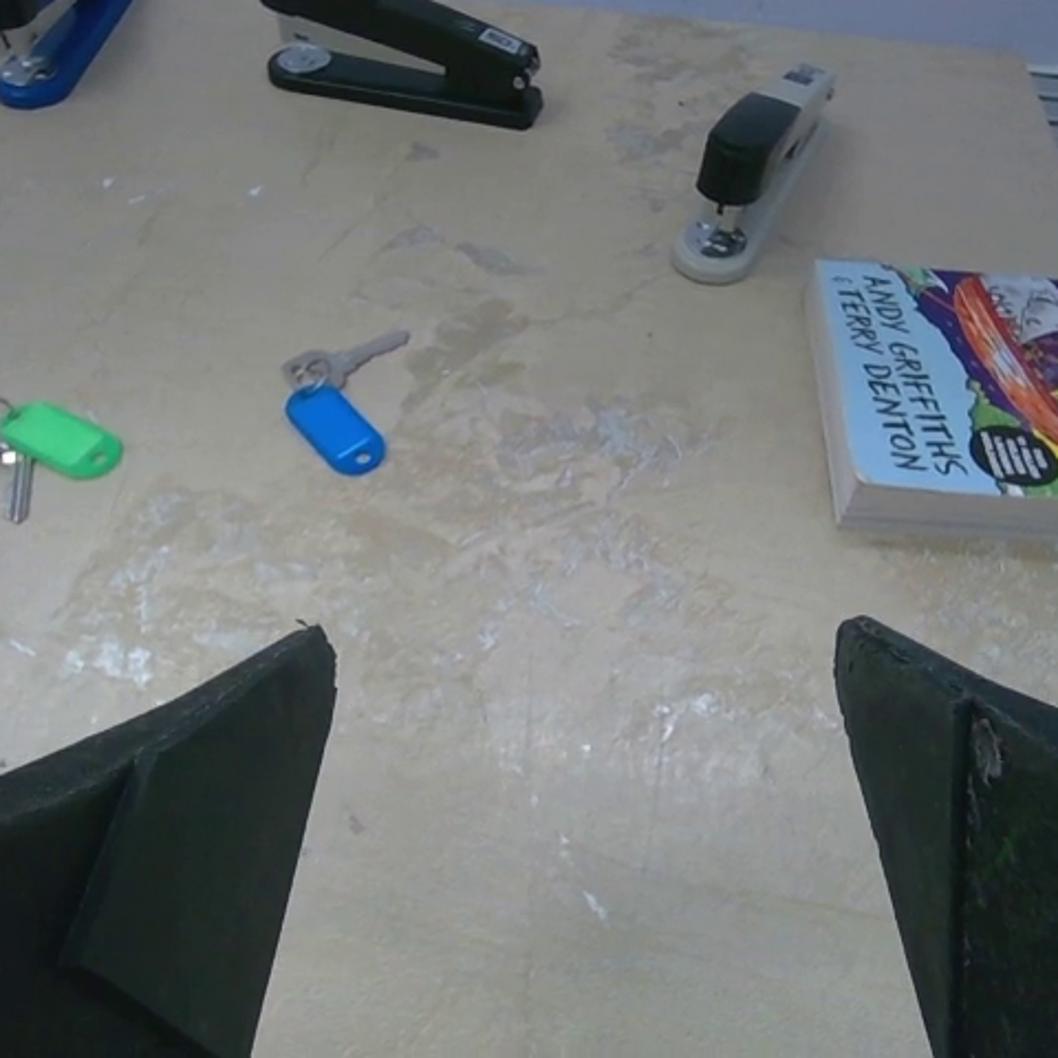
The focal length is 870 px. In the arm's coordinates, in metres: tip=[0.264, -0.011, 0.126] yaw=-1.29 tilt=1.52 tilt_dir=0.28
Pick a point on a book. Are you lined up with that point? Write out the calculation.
Book: at (1048, 406)
Where the gripper would land if lowered vertically: (560, 845)
Offset right in the image ≈ 0.182 m
Offset up in the image ≈ 0.158 m
Image right, in the arm's axes = (cos(yaw), sin(yaw)) = (cos(-1.29), sin(-1.29)) = (0.277, -0.961)
Image up, in the arm's axes = (-sin(yaw), cos(yaw)) = (0.961, 0.277)
Move = offset right × image right + offset up × image up = 0.182 × (0.277, -0.961) + 0.158 × (0.961, 0.277) = (0.202, -0.131) m
Goal = tip + move = (0.264, -0.011) + (0.202, -0.131) = (0.466, -0.142) m
Distance to move = √(0.202² + (-0.131)²) = 0.241 m
Lined up (within 0.02 m)? 0.241 ≥ 0.02, so no
